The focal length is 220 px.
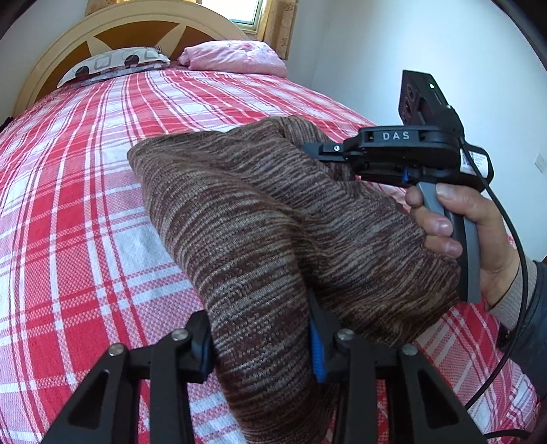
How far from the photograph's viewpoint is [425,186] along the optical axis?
15.7cm

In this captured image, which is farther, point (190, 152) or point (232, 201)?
point (190, 152)

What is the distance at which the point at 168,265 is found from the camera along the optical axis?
14.2cm

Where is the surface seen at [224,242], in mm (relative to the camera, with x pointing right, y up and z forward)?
(-21, -9, 95)

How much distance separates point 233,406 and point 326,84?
2.224 meters

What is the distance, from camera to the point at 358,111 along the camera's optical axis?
1552 mm

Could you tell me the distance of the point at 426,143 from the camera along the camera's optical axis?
0.124 meters

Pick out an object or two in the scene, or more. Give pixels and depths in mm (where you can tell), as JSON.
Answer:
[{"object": "red plaid bed", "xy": [72, 208]}, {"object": "patterned pillow", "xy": [115, 63]}, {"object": "pink pillow", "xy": [237, 56], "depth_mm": 918}, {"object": "round wooden headboard", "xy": [126, 32]}, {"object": "brown striped knit garment", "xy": [269, 223], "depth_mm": 105}]

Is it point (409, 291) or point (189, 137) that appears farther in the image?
point (189, 137)

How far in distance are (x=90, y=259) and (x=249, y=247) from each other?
133 mm

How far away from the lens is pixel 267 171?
17.2 centimetres

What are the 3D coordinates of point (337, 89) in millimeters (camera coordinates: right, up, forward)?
(582, 1188, 1647)

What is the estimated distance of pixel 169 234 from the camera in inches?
4.37

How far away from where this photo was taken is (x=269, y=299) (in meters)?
0.085

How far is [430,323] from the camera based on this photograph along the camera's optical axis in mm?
117

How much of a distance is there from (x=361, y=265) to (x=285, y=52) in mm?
1878

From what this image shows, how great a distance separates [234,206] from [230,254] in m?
0.026

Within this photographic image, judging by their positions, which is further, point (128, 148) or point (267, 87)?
point (267, 87)
